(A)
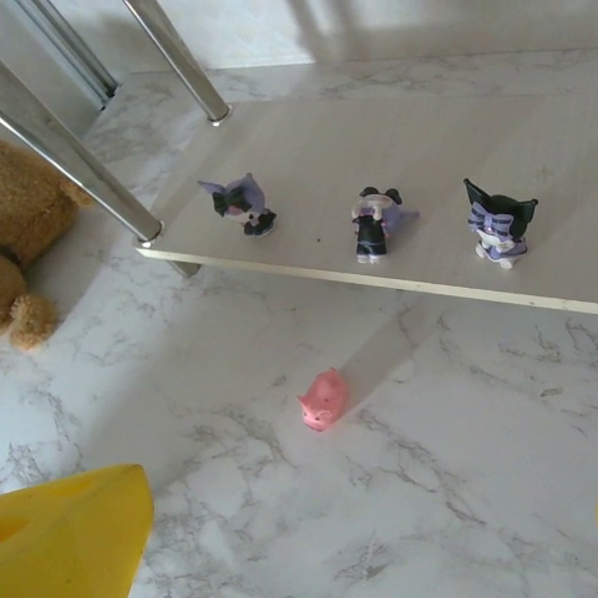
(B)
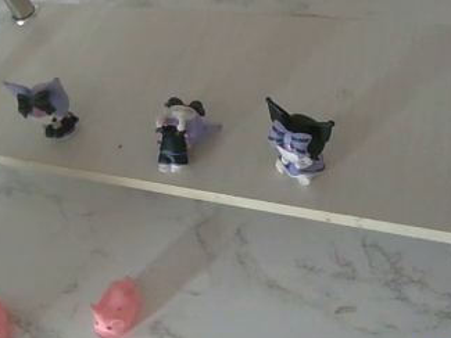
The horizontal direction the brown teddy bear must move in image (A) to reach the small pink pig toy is right.
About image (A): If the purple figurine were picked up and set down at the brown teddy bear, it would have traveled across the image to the left.
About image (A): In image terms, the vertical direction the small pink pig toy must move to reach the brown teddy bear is up.
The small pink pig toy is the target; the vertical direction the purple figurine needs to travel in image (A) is down.
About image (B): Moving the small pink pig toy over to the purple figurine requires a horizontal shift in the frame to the left.
